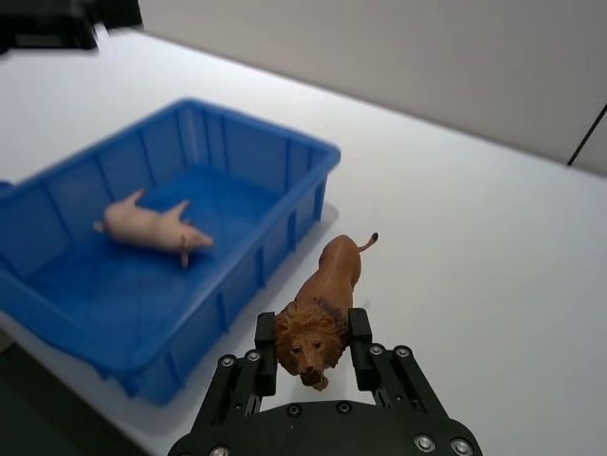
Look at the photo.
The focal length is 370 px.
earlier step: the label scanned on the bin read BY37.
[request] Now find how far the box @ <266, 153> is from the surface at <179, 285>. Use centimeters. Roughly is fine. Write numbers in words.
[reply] fifteen centimetres
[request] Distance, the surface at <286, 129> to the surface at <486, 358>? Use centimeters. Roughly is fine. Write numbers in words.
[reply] twenty-five centimetres
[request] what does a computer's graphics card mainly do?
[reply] it mainly renders the images that get shown on the screen.
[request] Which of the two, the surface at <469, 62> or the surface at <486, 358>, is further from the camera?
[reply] the surface at <469, 62>
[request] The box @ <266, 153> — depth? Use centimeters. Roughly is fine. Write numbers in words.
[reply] thirty-six centimetres
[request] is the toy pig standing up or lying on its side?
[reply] the toy pig is lying on its side.
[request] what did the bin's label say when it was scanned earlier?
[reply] the bin's label read BY37.
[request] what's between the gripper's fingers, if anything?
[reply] it's holding a brown toy lion.
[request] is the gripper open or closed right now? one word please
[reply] closed
